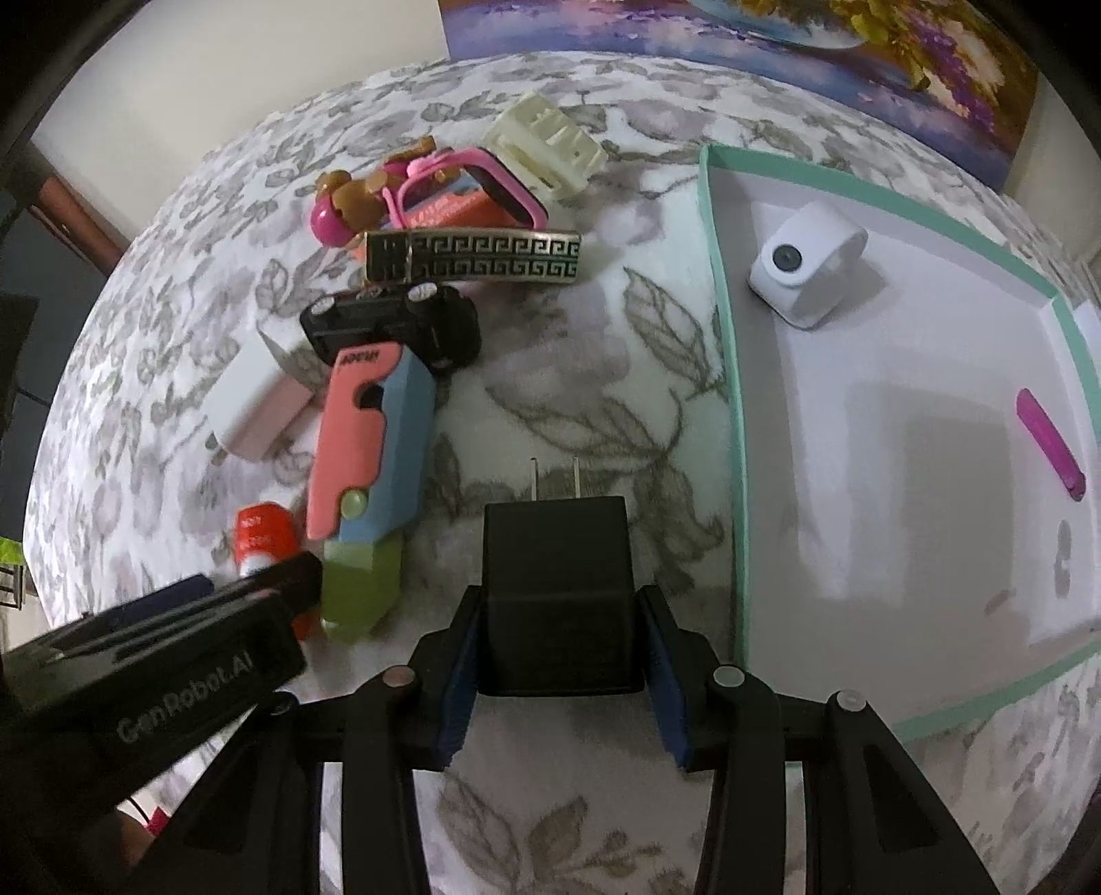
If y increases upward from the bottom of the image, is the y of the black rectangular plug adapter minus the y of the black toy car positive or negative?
Negative
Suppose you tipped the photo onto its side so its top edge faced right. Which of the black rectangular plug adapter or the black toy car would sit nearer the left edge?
The black rectangular plug adapter
